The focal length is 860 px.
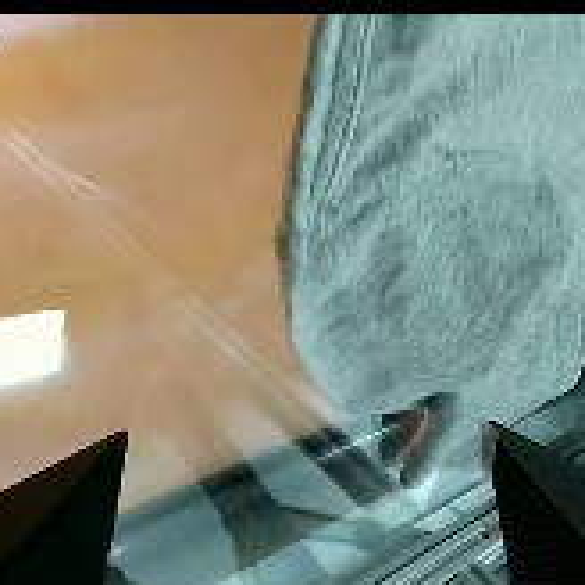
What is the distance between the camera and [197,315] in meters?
0.238

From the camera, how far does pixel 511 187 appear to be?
311mm

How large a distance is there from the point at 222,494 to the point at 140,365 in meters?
0.091

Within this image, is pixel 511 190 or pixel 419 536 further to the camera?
pixel 419 536

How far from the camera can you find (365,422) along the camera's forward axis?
0.349 metres

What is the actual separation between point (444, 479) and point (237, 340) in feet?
0.742

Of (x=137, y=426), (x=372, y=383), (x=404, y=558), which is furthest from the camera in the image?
(x=404, y=558)

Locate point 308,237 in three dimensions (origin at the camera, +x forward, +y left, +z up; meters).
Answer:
(0.249, -0.005, 0.016)

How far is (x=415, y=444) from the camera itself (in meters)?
0.395

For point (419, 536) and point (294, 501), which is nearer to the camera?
point (294, 501)

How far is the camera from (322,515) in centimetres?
37.2

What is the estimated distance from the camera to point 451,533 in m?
0.504

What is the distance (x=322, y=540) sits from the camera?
1.274ft

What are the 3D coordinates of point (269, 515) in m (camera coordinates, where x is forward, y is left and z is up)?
(0.341, 0.009, -0.089)

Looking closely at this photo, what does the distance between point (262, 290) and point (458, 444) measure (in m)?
0.213

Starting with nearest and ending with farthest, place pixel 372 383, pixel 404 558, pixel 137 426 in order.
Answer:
pixel 137 426 < pixel 372 383 < pixel 404 558

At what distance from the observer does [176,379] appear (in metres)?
0.249

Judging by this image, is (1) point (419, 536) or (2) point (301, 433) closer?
(2) point (301, 433)

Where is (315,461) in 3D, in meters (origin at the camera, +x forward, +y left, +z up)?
(0.340, -0.009, -0.068)

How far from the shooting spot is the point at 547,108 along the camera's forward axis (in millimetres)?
295

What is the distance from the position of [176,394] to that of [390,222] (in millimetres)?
86

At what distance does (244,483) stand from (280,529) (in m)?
0.052
